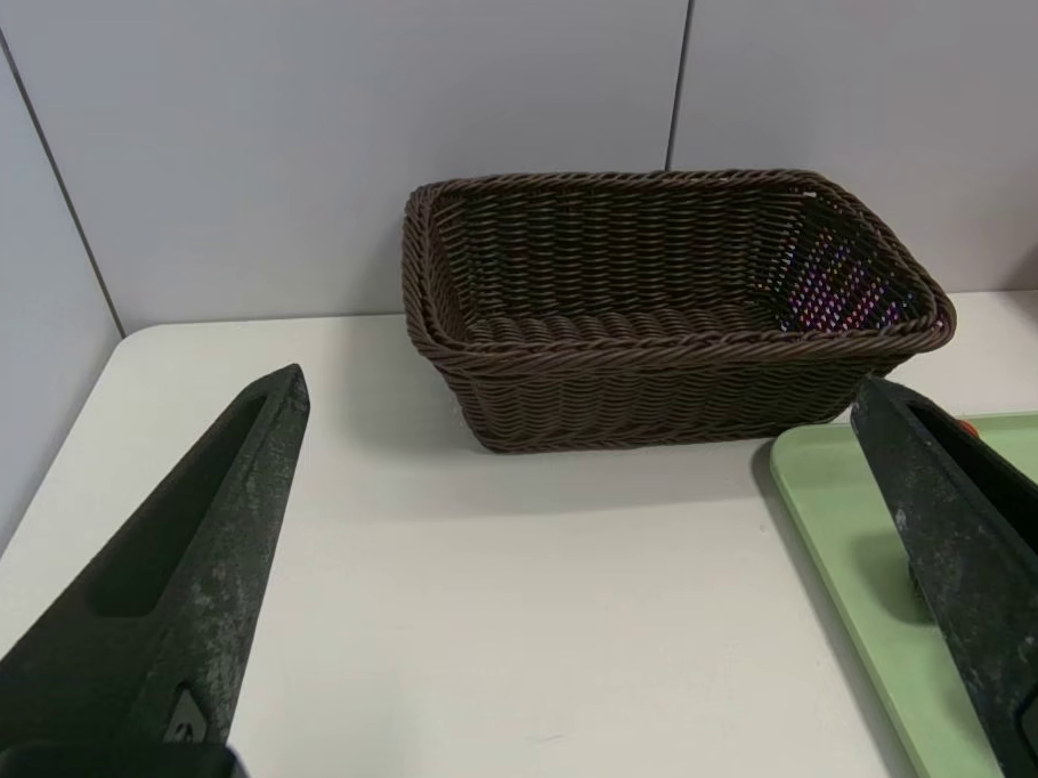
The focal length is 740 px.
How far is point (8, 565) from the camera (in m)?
0.38
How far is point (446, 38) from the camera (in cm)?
44.1
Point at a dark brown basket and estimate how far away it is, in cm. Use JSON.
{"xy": [666, 306], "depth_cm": 55.2}
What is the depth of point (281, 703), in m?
0.33
